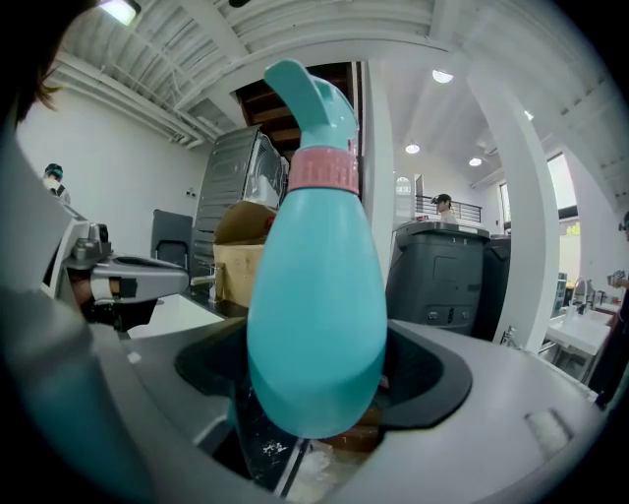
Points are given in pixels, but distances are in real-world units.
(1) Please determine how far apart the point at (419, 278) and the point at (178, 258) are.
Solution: About 285.3 centimeters
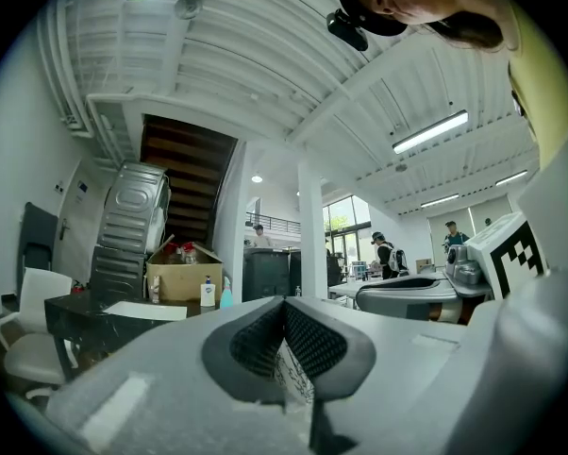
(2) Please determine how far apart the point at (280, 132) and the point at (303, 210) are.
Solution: About 109.9 centimeters
